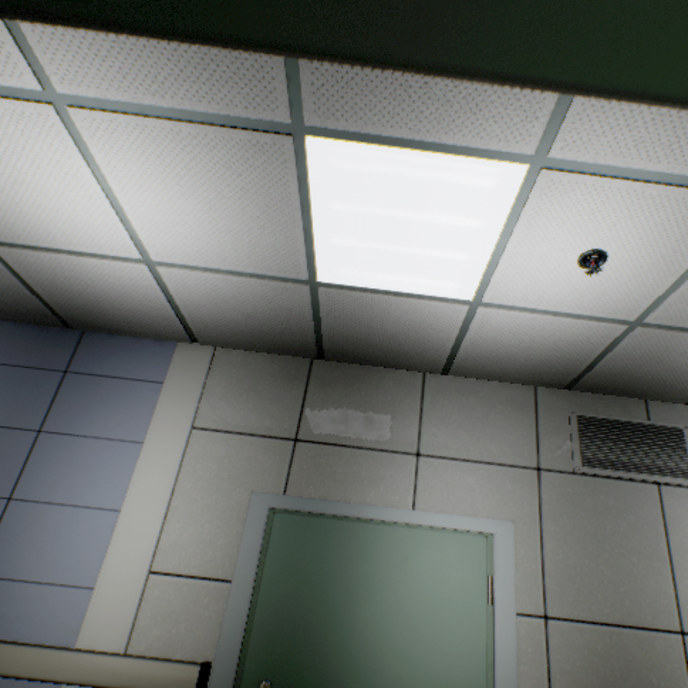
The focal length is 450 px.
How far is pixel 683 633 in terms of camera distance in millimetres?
2666

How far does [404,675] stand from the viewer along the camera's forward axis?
2.58m

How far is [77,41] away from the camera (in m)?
1.85

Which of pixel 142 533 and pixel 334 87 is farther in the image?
pixel 142 533

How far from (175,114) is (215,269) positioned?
100cm

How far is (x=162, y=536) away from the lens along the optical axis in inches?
120

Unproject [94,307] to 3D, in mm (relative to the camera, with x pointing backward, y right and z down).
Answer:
(-3494, -1789, -239)

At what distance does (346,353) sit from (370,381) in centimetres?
31

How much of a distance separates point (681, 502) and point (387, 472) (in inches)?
86.9

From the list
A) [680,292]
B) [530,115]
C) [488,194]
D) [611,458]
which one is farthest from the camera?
[611,458]

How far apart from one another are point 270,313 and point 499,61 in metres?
2.82

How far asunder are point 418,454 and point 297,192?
6.61 feet

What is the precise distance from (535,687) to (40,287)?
13.7 feet

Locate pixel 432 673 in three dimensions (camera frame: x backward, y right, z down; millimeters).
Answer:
(-2585, 552, 2035)

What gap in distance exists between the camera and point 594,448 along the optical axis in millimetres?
3306

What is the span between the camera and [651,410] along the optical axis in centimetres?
348

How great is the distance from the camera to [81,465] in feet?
10.8

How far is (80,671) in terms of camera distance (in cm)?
261

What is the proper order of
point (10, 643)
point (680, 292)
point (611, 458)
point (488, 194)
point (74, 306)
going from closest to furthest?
point (488, 194) → point (680, 292) → point (10, 643) → point (611, 458) → point (74, 306)

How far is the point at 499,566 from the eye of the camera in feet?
9.45

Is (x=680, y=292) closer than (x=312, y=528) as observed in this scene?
Yes

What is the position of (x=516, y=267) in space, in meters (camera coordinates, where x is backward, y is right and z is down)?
(-2.46, 0.95, -0.40)

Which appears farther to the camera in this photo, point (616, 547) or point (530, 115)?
point (616, 547)
